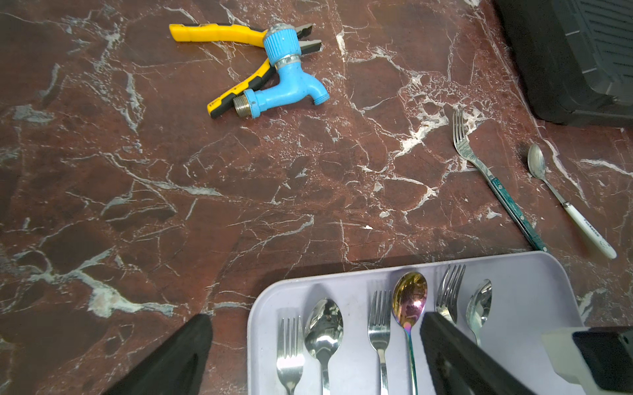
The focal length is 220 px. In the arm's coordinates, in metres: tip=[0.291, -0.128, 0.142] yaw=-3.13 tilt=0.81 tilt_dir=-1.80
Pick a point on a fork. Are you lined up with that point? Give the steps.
Fork: pixel (291, 359)
Spot straight below the gripper: (283, 293)
Error right in the picture ≈ 0.009 m
Error up in the picture ≈ -0.052 m
Picture right, in the arm's axes = (cos(yaw), sin(yaw)) = (cos(-3.13), sin(-3.13)) = (-1.000, -0.012)
Picture up, in the arm's axes = (-sin(yaw), cos(yaw)) = (0.012, -1.000)
Move = error right · picture right + error up · picture up = 0.009 · (-1.000, -0.012) + (-0.052) · (0.012, -1.000) = (-0.010, 0.052) m
Goal = tip + move = (0.291, -0.128) + (-0.010, 0.052) = (0.281, -0.076) m
Length of the move = √((-0.010)² + 0.052²) = 0.053 m
Lined up (within 0.02 m)? 0.053 ≥ 0.02, so no
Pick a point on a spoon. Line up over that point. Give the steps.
Spoon: pixel (535, 155)
Spot straight below the gripper: (283, 293)
Error right in the picture ≈ 0.351 m
Error up in the picture ≈ 0.168 m
Picture right, in the arm's axes = (cos(yaw), sin(yaw)) = (cos(-3.13), sin(-3.13)) = (-1.000, -0.012)
Picture up, in the arm's axes = (-sin(yaw), cos(yaw)) = (0.012, -1.000)
Move = error right · picture right + error up · picture up = 0.351 · (-1.000, -0.012) + 0.168 · (0.012, -1.000) = (-0.349, -0.172) m
Goal = tip + move = (0.291, -0.128) + (-0.349, -0.172) = (-0.058, -0.300) m
Length of the move = √((-0.349)² + (-0.172)²) = 0.389 m
Lined up to begin with (within 0.02 m)? 0.389 ≥ 0.02, so no
